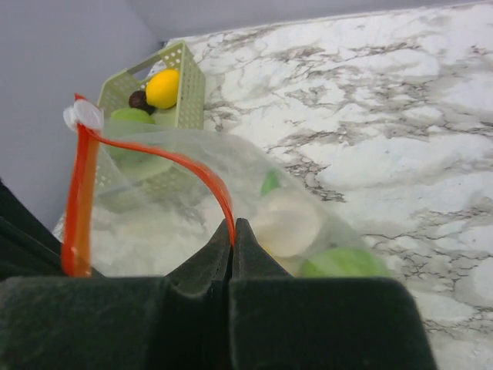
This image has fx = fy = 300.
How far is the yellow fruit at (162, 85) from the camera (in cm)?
56.8
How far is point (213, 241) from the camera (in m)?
0.111
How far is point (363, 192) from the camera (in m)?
0.368
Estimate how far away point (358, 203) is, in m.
0.365
